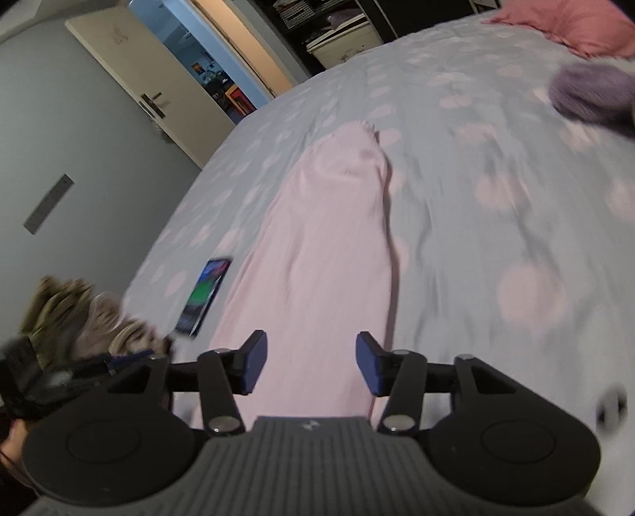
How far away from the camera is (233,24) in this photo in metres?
2.678

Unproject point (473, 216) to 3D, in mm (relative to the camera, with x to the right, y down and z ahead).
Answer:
(191, -61, 315)

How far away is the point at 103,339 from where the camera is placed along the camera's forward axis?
1.341 feet

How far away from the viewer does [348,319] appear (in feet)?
1.072

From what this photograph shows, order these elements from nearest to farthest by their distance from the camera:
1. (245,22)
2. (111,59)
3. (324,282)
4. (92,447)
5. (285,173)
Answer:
(92,447) < (324,282) < (285,173) < (111,59) < (245,22)

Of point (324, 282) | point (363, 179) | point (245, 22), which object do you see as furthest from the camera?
point (245, 22)

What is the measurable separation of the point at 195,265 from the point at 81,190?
1414mm

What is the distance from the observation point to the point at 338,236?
1.394 ft

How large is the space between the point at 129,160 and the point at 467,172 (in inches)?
80.76

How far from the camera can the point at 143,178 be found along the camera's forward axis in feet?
5.708

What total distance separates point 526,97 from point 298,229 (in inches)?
19.77

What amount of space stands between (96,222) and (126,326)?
1.435 m

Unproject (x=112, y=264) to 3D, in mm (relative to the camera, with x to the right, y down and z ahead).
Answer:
(-1214, -18, 1498)

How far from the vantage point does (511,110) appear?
376 millimetres

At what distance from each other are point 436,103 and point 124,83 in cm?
213.1

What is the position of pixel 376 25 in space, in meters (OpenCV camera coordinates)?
(0.473, -1.821, 1.639)

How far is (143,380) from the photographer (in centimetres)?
7.1

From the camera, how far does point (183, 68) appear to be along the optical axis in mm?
2066

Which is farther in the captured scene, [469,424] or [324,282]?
[324,282]

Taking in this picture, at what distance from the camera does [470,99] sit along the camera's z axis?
46.0cm

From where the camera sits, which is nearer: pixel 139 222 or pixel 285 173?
pixel 285 173

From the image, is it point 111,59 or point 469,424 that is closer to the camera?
point 469,424

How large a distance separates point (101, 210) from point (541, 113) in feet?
6.684
